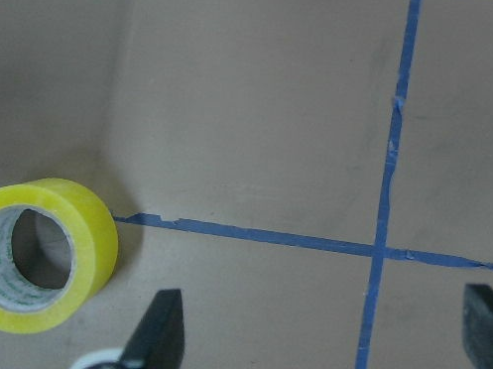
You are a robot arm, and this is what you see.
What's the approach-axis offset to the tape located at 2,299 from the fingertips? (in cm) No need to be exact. 19 centimetres
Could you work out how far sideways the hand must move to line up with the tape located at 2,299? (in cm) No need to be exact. left by 23 centimetres
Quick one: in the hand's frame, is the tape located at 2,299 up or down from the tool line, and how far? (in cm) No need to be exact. down by 9 centimetres
